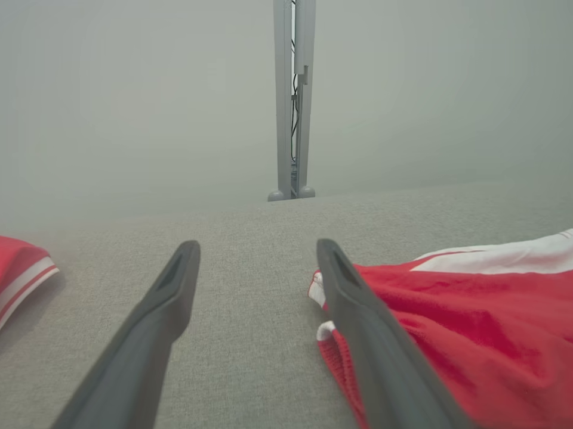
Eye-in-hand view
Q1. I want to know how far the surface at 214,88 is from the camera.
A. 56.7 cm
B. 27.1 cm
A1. A. 56.7 cm

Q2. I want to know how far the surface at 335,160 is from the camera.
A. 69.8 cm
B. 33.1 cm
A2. A. 69.8 cm

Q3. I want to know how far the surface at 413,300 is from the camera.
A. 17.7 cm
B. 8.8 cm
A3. A. 17.7 cm

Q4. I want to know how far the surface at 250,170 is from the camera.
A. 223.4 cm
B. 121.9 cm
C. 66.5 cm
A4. C. 66.5 cm

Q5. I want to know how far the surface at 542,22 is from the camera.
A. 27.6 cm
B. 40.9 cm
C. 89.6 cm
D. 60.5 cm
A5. D. 60.5 cm

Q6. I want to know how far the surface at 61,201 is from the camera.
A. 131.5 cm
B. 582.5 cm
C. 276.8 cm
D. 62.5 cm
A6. D. 62.5 cm

